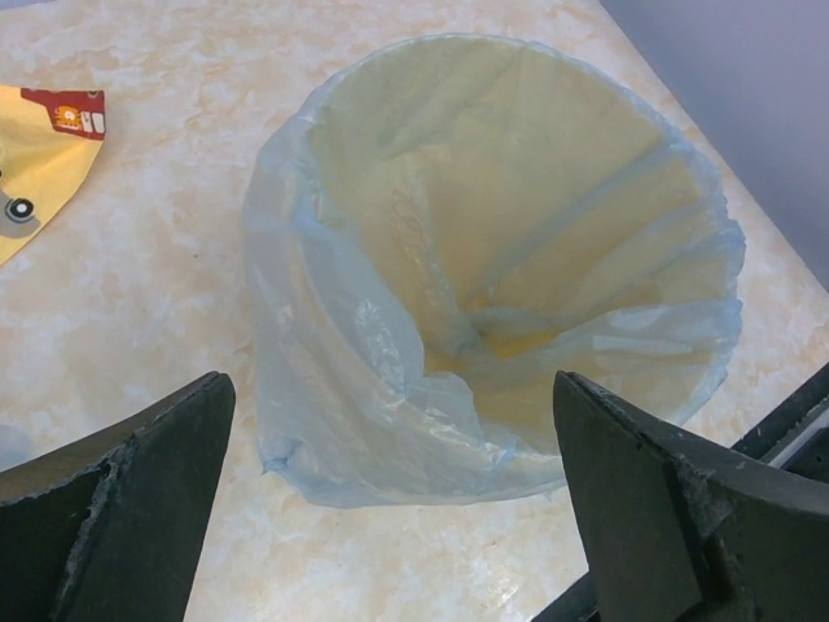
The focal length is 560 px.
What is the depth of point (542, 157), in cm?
37.0
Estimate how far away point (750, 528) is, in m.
0.066
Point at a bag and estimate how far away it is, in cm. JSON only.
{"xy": [494, 240], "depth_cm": 43.3}
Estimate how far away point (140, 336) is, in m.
0.446
